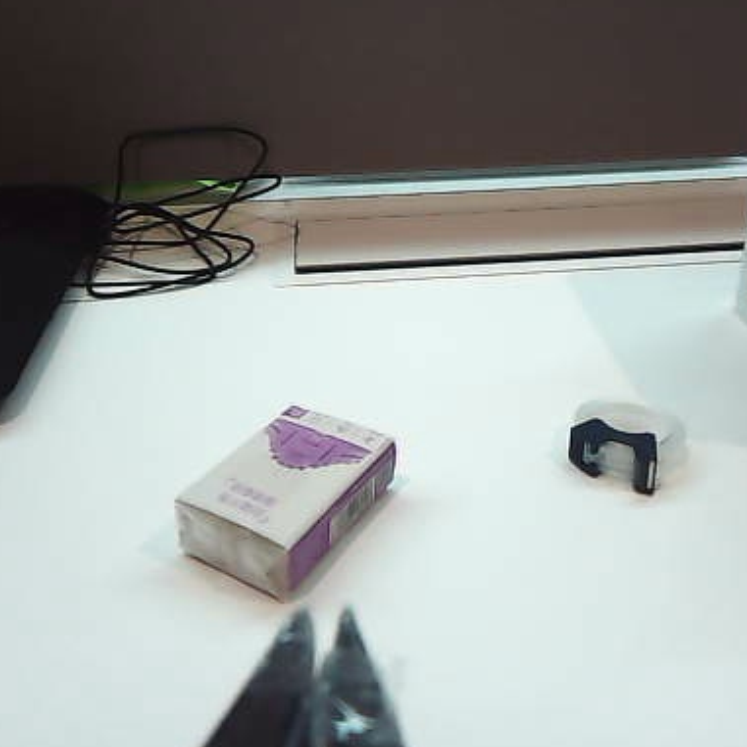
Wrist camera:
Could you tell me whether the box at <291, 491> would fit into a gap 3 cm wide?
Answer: nope
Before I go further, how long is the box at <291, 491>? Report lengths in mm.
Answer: around 76 mm
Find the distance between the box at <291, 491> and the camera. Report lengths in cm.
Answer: around 32.9 cm
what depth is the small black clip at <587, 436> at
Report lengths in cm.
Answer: around 38.0 cm
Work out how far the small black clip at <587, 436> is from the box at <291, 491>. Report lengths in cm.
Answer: around 13.0 cm
